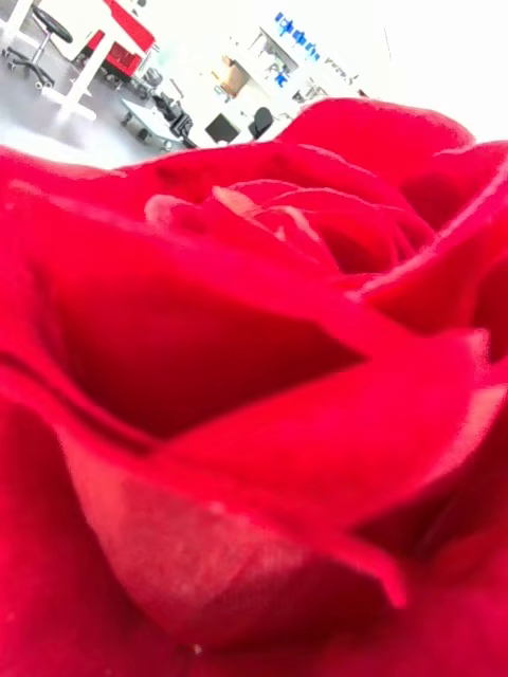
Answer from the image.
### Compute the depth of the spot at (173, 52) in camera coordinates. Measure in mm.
The depth is 4813 mm.

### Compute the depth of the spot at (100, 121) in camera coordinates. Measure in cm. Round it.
Around 399 cm.

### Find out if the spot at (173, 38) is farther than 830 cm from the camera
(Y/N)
N

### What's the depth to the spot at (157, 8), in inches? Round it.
That's 188 in.

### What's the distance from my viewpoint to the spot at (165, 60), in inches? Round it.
191 in, roughly.

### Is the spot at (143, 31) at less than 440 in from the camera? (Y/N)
Y

